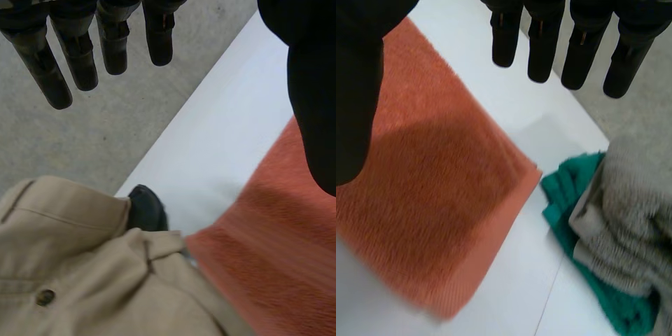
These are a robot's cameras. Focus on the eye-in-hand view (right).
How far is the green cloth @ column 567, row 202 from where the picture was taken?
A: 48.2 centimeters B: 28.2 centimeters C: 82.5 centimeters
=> B
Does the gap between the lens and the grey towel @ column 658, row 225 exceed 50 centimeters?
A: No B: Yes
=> A
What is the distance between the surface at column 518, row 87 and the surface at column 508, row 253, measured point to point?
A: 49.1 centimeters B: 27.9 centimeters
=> B
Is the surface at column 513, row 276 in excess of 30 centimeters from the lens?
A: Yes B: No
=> B
